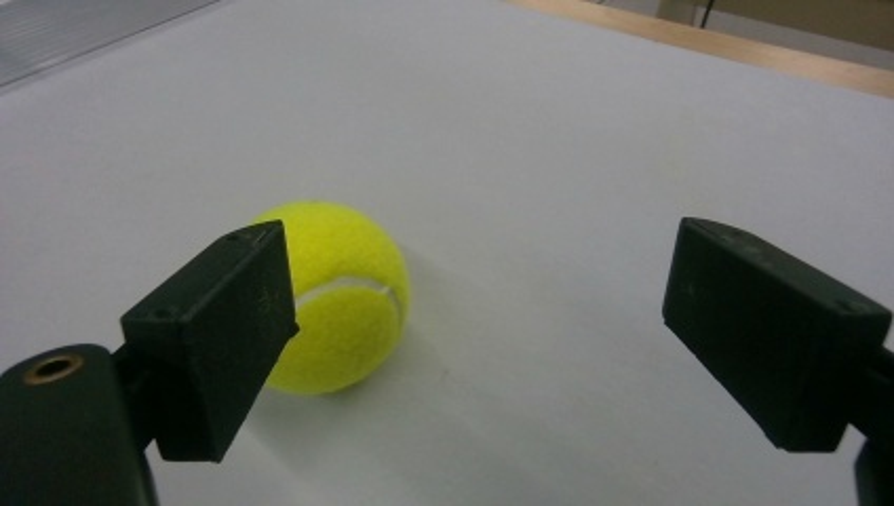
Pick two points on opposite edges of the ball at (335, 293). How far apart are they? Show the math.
True span ≈ 6.1 cm
Opposite edges: (329, 203), (343, 388)
Apparent span = √((343 - 329)² + (388 - 203)²) = 186 px
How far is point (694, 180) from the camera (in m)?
0.249
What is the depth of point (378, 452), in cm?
15.8
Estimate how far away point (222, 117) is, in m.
0.297
